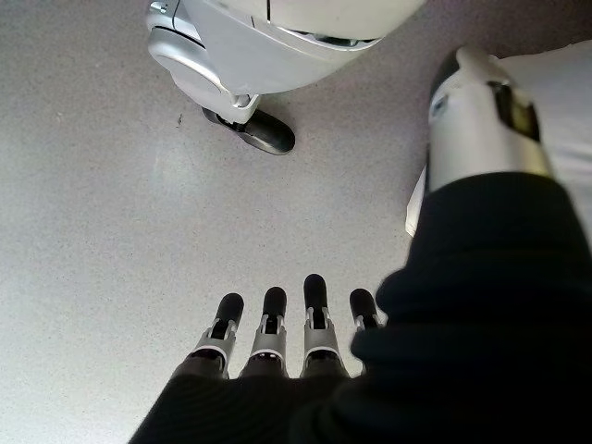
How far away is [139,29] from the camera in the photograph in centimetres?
52.6

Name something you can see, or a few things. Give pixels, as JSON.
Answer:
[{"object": "cushion", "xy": [564, 75]}]
